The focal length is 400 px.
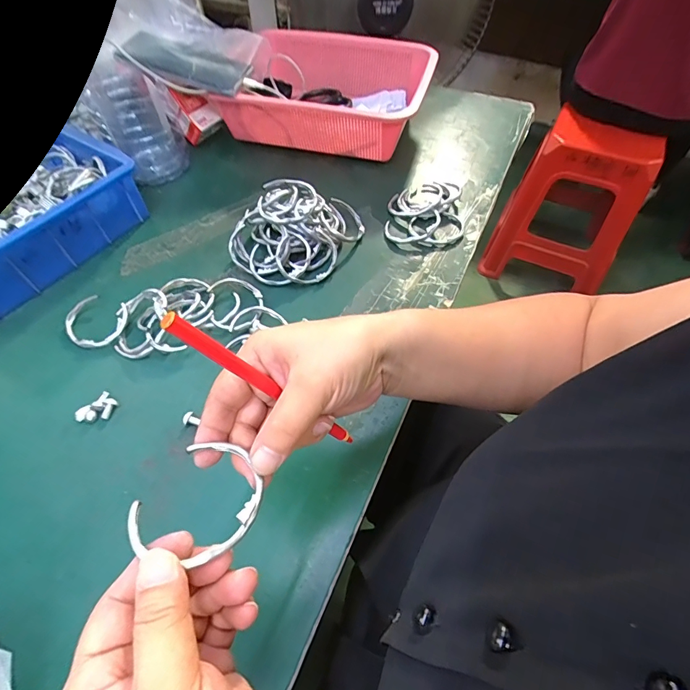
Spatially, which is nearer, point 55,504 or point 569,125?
point 55,504

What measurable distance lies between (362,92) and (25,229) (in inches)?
20.45

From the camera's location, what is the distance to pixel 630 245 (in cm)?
143.2

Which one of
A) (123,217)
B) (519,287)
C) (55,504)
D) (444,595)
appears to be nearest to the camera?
(444,595)

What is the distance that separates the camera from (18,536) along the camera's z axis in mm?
304

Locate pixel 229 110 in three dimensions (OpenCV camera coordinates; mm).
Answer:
(-157, -318, 544)

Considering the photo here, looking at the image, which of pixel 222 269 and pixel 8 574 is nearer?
pixel 8 574

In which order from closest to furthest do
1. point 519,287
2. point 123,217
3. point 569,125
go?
point 123,217, point 569,125, point 519,287

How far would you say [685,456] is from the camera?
15.0cm

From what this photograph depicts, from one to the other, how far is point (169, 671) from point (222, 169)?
569 millimetres

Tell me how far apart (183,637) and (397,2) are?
2.807ft

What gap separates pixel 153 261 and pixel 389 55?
45.2 cm

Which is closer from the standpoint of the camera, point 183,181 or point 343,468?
point 343,468

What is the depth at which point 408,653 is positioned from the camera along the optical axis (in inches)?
6.94

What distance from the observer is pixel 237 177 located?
0.554m

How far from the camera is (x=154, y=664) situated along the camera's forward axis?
0.147 metres

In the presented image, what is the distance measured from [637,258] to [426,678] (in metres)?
1.744

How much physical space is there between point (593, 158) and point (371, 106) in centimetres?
79.1

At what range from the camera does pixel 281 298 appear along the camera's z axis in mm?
426

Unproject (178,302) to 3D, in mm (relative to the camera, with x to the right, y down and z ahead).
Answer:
(-172, -44, 415)

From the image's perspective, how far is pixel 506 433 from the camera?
237mm

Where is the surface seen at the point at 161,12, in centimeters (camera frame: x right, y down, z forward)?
(-25.6, -46.2, 55.8)

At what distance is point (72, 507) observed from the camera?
0.317 m
